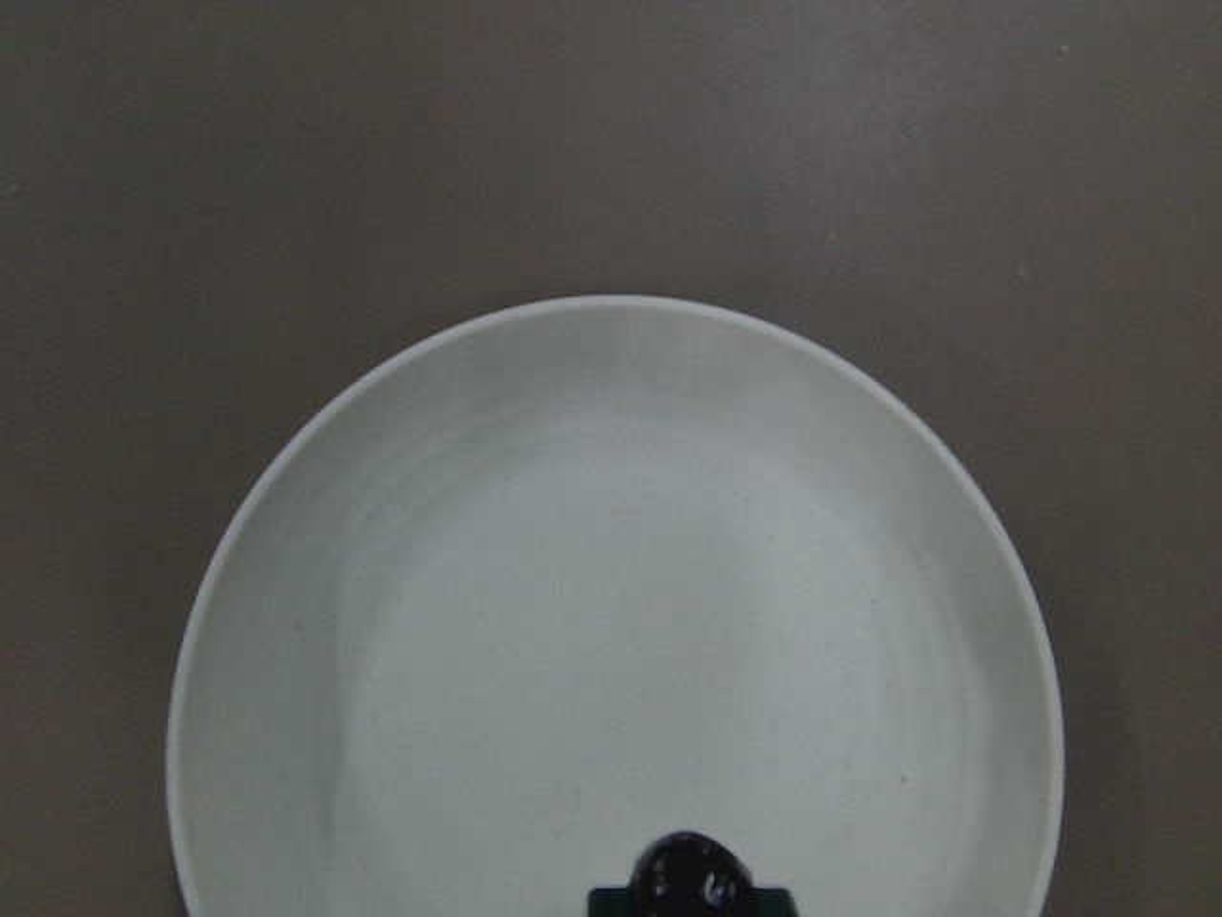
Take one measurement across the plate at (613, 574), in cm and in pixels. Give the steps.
Real size: about 19.0 cm
Opposite edges: (195, 606), (1035, 606)
Size in the image = 1035 - 195 = 840 px
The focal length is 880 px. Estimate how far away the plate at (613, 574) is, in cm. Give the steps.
Distance = focal length * real size / size in the image = 880 * 19.0 / 840 = 19.9 cm
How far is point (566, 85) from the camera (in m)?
0.249
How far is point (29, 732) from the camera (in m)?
0.221
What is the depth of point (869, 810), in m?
0.215
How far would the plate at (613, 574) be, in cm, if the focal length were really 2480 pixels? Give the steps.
Distance = focal length * real size / size in the image = 2480 * 19.0 / 840 = 56.1 cm
